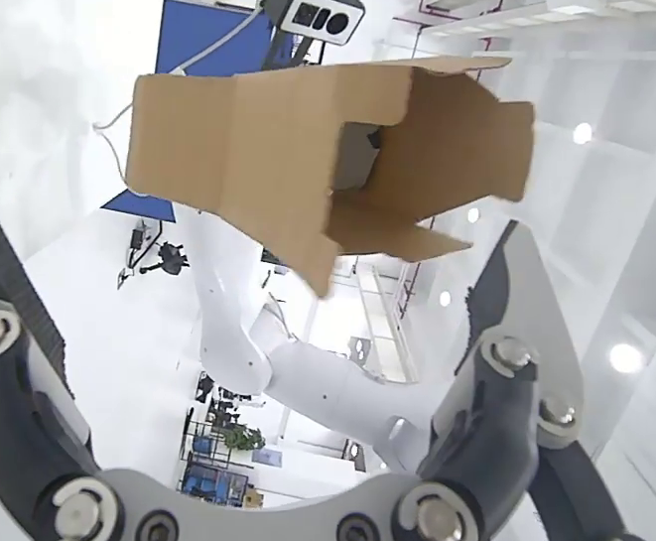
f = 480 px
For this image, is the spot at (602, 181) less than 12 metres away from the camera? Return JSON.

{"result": true}

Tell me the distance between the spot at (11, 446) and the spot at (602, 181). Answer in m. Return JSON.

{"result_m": 6.74}

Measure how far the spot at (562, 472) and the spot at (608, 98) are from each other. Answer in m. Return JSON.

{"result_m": 7.08}

